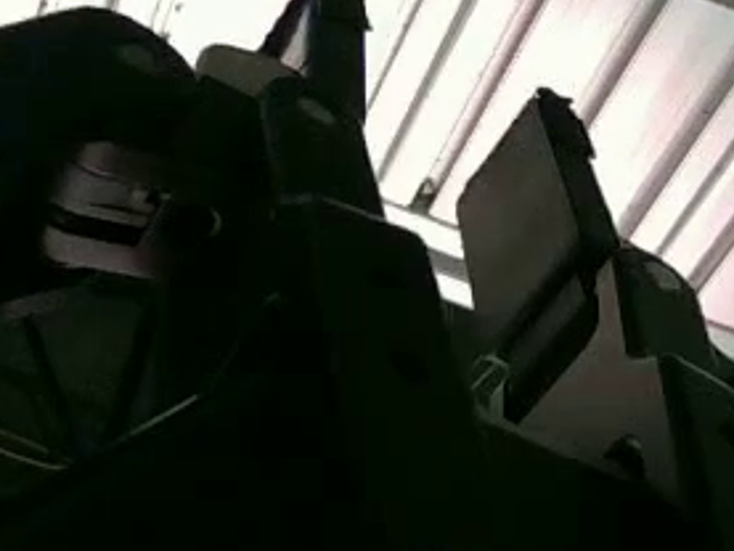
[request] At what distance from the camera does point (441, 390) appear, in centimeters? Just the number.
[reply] 8.1
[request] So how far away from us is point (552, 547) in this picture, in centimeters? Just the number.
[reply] 8.4
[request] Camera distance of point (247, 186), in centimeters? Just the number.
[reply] 10.7
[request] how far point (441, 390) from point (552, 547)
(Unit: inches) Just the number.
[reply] 0.6
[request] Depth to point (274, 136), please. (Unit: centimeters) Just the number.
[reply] 10.6
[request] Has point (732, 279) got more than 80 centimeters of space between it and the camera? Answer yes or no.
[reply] no
